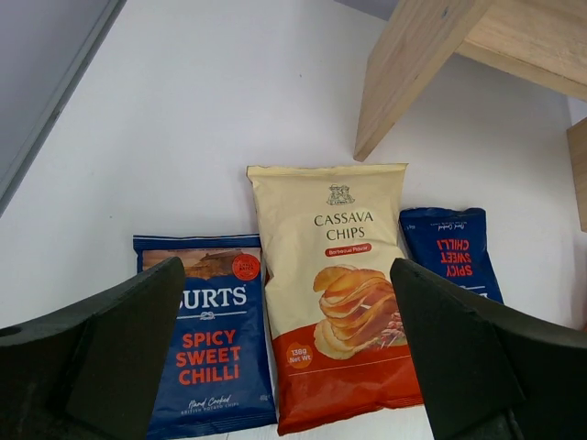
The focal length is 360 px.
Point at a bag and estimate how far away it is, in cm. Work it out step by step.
Position in the image: (326, 219)
Edge pixels: (326, 169), (343, 418)
Span in the image = √((343 − 326)² + (418 − 169)²) = 250 px
Physical span ≈ 26.3 cm
Depth = focal length × physical span ÷ span in the image = 360 × 26.3 ÷ 250 = 37.9 cm
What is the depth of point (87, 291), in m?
0.360
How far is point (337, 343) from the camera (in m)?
0.366
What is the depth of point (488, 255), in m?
0.482
